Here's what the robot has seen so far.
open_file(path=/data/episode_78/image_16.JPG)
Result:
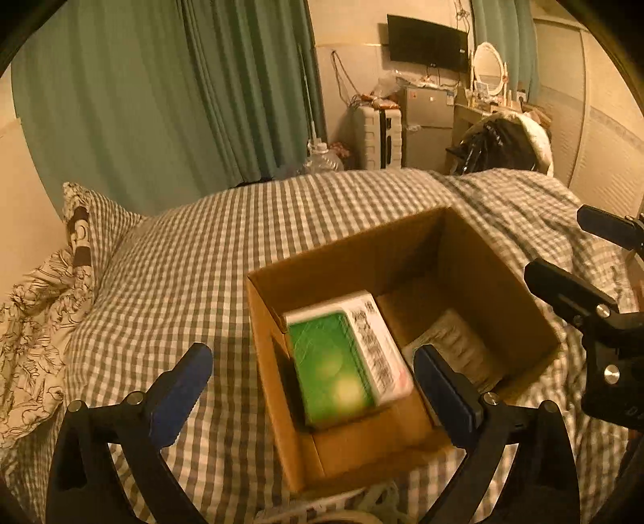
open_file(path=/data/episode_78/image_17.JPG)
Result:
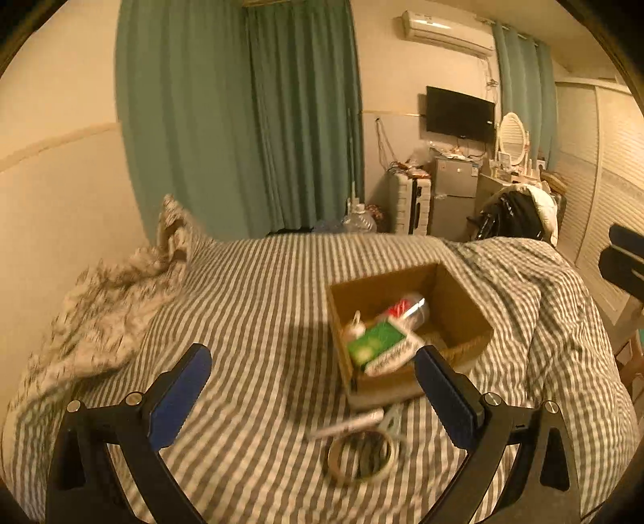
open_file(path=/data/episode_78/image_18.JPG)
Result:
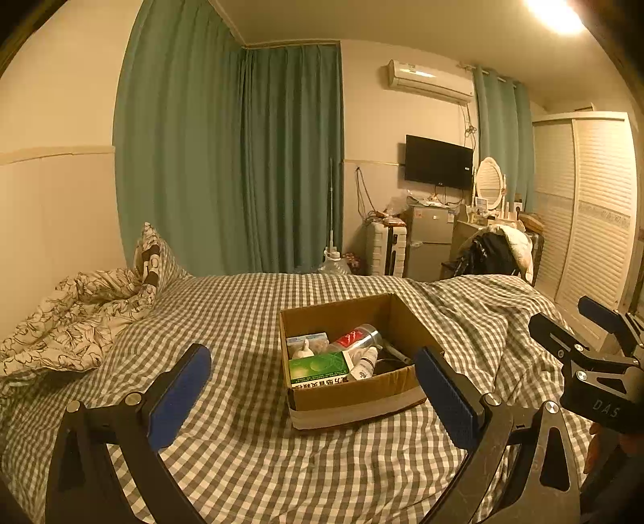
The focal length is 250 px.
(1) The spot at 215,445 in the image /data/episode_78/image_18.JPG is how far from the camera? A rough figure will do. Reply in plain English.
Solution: The depth is 259 mm.
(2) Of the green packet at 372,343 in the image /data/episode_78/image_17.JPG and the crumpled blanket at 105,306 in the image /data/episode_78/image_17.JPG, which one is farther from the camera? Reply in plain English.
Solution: Probably the crumpled blanket.
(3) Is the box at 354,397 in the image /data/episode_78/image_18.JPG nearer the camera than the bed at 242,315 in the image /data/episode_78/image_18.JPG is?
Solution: yes
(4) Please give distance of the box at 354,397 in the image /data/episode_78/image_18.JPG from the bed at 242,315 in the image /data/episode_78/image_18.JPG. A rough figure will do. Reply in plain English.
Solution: It's about 383 mm.
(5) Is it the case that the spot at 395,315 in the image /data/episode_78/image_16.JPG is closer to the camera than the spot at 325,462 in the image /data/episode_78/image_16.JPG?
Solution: no
